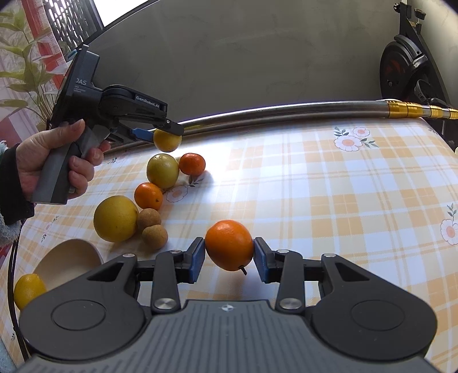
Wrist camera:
Question: How much jaw opening does the orange at (228, 240) require in inches? Tell me briefly.
Answer: It's about 1.3 inches across.

Question: Work out which of the yellow-green fruit at (163, 170) and the big yellow fruit at (115, 217) is closer to the camera. Tell me briefly.
Answer: The big yellow fruit, I think.

Question: Which has the larger distance to the camera, the orange at (228, 240) or the beige bowl? Tell me briefly.
Answer: Farther: the beige bowl

